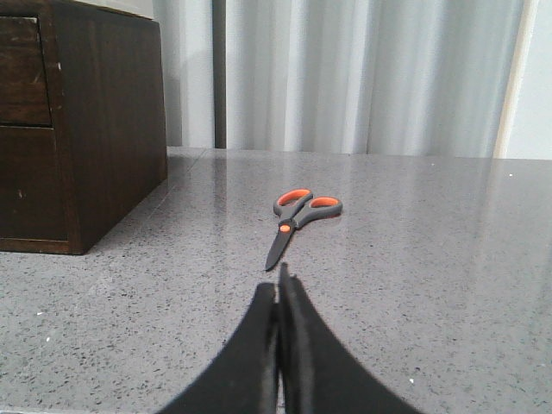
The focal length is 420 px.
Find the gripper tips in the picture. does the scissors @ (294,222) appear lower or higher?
In the picture, the scissors @ (294,222) appears higher than the gripper tips.
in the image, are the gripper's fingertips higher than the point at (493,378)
Yep.
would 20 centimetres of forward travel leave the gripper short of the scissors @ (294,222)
yep
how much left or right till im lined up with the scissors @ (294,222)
My estimate is 0.7 inches to the right.
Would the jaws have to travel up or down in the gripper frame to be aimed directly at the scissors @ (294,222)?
Move the gripper down.
